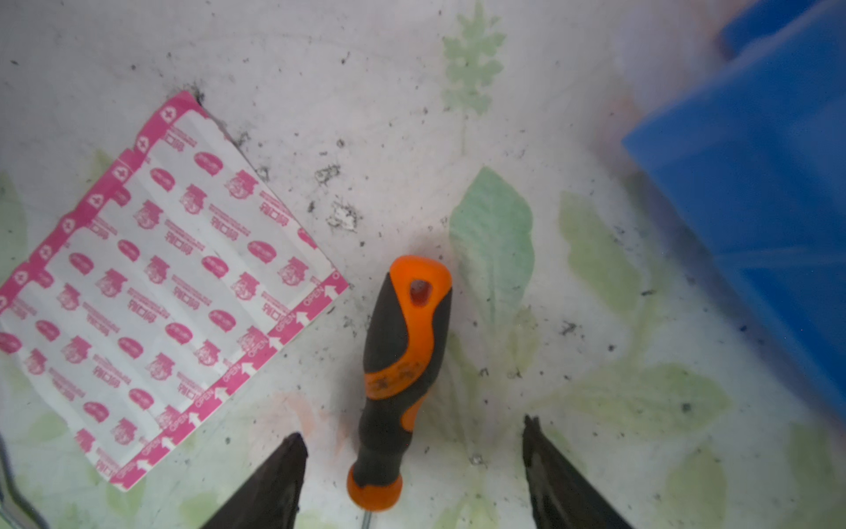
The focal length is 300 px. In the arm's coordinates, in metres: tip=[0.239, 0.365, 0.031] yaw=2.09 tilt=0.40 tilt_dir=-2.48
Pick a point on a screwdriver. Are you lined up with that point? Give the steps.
Screwdriver: pixel (410, 322)
Going straight down, the gripper lands at: (413, 435)
Error right in the picture: about 0.000 m
Error up in the picture: about 0.038 m
Picture right, in the arm's axes = (cos(yaw), sin(yaw)) = (cos(2.09), sin(2.09)) = (-0.496, 0.868)
Picture up, in the arm's axes = (-sin(yaw), cos(yaw)) = (-0.868, -0.496)
Move = error right * picture right + error up * picture up = 0.000 * (-0.496, 0.868) + 0.038 * (-0.868, -0.496) = (-0.033, -0.019) m
Goal = tip + move = (0.239, 0.365) + (-0.033, -0.019) = (0.206, 0.346) m
Distance to move = sqrt((-0.033)^2 + (-0.019)^2) = 0.038 m
Lined up (within 0.02 m)? 0.038 >= 0.02, so no
